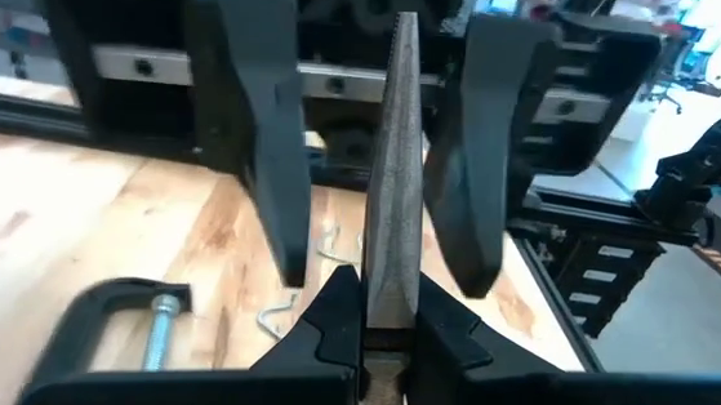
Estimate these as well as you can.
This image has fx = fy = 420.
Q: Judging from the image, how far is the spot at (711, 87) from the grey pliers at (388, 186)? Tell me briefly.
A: Looks like 5.222 meters.
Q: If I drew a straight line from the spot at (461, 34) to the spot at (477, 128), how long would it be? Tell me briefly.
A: Roughly 0.047 meters.
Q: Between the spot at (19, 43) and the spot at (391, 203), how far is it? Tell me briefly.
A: Looks like 2.709 meters.
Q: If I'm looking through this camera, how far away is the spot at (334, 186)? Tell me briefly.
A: Maybe 0.540 meters.
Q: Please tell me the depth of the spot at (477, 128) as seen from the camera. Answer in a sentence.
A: I'd estimate 0.102 meters.
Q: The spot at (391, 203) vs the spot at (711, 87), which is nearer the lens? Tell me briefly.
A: Should be the spot at (391, 203).
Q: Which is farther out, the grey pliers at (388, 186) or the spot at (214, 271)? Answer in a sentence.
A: My answer is the spot at (214, 271).
